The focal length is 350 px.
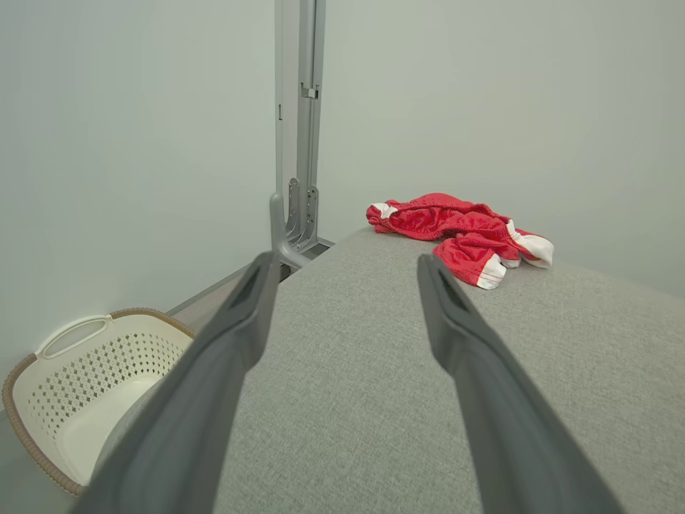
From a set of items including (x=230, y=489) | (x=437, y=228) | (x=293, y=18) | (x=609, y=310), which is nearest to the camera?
(x=230, y=489)

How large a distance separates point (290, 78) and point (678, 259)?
0.885m

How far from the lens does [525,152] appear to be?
0.688m

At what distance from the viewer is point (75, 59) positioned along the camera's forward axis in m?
0.437

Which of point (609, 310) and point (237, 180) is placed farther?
point (237, 180)

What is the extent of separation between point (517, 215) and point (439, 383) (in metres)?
0.586

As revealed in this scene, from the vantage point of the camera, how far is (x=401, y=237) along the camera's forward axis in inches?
19.62

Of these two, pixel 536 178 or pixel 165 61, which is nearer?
pixel 165 61

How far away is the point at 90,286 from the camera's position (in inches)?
22.46

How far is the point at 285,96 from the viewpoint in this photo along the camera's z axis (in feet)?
2.726

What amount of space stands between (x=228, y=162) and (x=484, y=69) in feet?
1.804

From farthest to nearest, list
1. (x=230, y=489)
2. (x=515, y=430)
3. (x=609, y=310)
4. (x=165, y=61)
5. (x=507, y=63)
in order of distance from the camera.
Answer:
(x=507, y=63) → (x=165, y=61) → (x=609, y=310) → (x=230, y=489) → (x=515, y=430)

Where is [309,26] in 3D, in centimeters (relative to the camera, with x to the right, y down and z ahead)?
(-7.5, -53.1, 76.9)

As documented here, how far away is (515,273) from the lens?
1.381ft

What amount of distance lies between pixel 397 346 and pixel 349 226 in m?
0.699

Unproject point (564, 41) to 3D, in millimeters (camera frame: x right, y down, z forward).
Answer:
(385, -374, 582)

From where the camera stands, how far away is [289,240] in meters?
1.066

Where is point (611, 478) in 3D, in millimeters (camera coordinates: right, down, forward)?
(171, 141, 219)

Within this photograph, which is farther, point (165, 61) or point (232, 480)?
point (165, 61)

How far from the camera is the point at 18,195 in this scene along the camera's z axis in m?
0.440

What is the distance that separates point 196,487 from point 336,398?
0.216m

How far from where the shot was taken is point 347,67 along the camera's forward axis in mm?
795

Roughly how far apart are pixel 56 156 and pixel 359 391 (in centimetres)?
51.8
